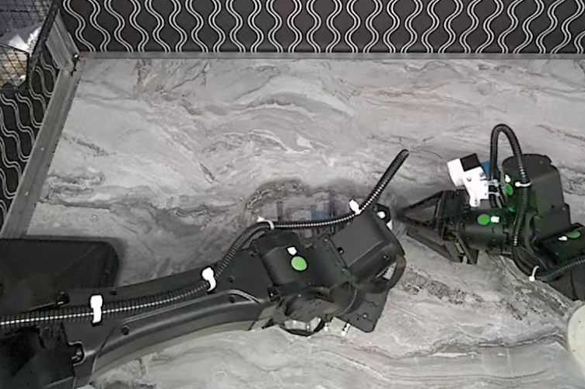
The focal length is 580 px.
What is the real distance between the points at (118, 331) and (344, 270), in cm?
22.9
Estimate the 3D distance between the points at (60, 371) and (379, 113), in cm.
81.2
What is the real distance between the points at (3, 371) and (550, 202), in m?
0.581
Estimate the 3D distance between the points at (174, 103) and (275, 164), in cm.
25.5
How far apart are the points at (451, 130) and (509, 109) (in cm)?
13.5
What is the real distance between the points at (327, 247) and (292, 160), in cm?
47.2
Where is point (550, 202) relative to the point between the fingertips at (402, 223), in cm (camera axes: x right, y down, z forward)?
15.2, -5.3, -15.2
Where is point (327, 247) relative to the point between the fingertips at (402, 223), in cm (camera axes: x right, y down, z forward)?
-11.4, -1.8, -23.5
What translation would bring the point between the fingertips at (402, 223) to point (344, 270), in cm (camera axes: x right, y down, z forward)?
-9.8, 0.2, -25.3
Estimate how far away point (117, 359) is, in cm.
45.5
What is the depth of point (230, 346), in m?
0.858
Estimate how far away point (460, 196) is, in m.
0.766
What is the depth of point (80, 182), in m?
1.036
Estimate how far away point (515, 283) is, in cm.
91.8
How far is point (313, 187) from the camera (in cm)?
103.2
